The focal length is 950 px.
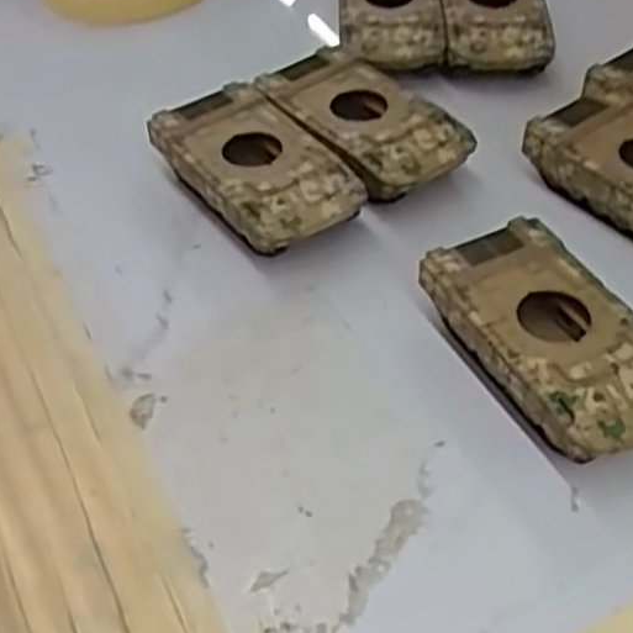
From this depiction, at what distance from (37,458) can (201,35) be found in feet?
1.09

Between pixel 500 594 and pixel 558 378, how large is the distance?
0.07m

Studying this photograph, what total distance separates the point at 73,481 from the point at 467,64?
269 mm

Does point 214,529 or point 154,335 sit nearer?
point 214,529

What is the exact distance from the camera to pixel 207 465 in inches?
12.19

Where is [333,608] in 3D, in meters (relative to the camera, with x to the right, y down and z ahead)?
(0.005, 0.084, 0.271)

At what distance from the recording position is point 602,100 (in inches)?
15.79

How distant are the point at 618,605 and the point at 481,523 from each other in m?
0.04

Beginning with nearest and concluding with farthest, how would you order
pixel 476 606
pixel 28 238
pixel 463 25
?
1. pixel 476 606
2. pixel 28 238
3. pixel 463 25

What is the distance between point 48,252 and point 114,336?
0.06 m

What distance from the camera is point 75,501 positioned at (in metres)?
0.29

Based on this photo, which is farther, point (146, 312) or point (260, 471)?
point (146, 312)

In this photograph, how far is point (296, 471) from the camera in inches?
12.04

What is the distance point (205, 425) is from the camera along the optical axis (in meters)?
0.32

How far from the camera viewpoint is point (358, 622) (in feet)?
0.88

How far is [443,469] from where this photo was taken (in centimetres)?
30.5

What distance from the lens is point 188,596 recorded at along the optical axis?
10.83 inches

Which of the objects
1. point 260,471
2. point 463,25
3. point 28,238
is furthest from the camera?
point 463,25

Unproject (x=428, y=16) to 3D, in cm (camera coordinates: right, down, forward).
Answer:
(5.4, -14.4, 46.1)

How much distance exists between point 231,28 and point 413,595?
15.81 inches

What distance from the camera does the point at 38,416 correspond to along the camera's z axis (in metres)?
0.32

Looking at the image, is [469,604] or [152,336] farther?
[152,336]

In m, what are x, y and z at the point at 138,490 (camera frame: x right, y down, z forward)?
(-0.057, 0.056, 0.302)
